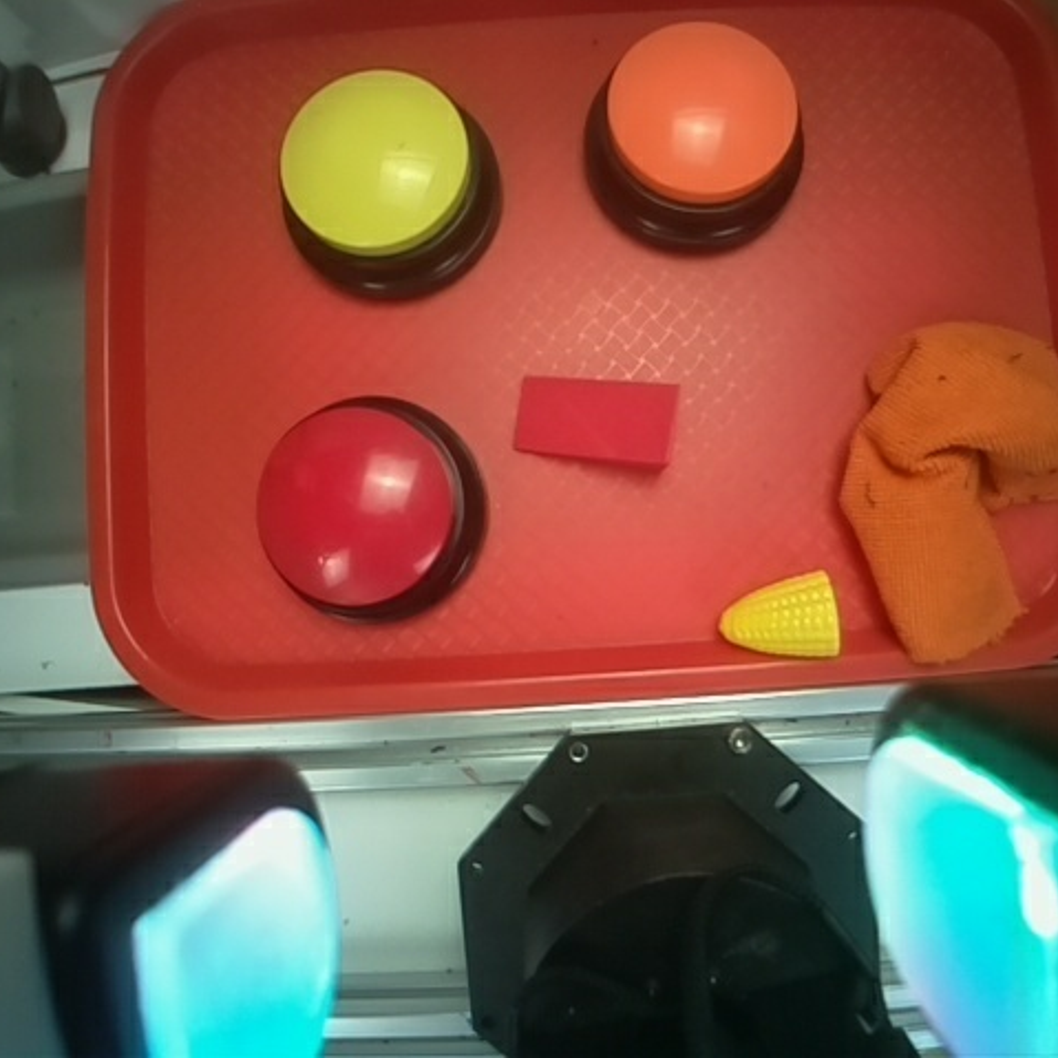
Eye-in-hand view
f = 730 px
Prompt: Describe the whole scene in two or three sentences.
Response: A red tray with a textured surface sits on a pale work surface with metal rails. Yellow-green, orange and red domed buttons on black bases sit on it, along with a red rectangular block, a yellow bumpy piece and an orange cloth at the right. Two blurry gripper fingers with glossy cyan surfaces and a black mount fill the bottom of the view.

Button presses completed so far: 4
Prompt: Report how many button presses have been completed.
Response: 4 button presses have been completed.

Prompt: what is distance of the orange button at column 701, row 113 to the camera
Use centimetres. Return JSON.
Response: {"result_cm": 26.2}

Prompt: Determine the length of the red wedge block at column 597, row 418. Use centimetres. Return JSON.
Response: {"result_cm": 6.2}

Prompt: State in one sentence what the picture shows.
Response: A red tray holds three dome-shaped push buttons, a red block, a small yellow corn-like piece and a crumpled orange cloth, with parts of a gripper in the foreground.

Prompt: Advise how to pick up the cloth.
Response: Pinch a raised fold and lift gently.

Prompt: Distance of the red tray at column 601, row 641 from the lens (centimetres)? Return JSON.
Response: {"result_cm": 28.8}

